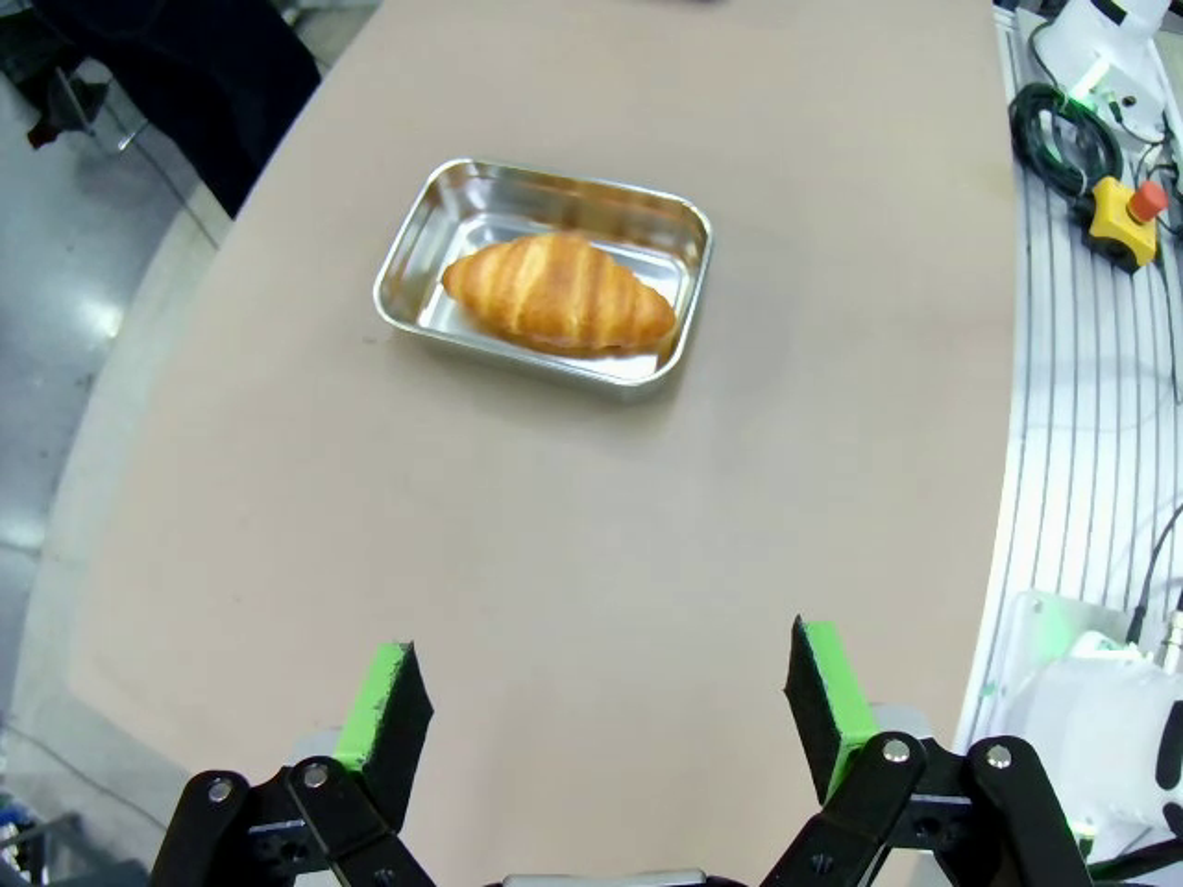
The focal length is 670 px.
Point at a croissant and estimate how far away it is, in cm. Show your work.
Location: (557, 292)
Endpoints: (450, 295), (664, 295)
Size in pixels = 664 - 450 = 214 px
Actual size ≈ 13.4 cm
Distance = focal length * actual size / size in pixels = 670 * 13.4 / 214 = 42.0 cm
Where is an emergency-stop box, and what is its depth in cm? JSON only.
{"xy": [1124, 211], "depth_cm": 52.7}
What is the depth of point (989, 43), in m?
0.496
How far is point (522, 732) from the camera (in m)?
0.360
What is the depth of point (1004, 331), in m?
0.414
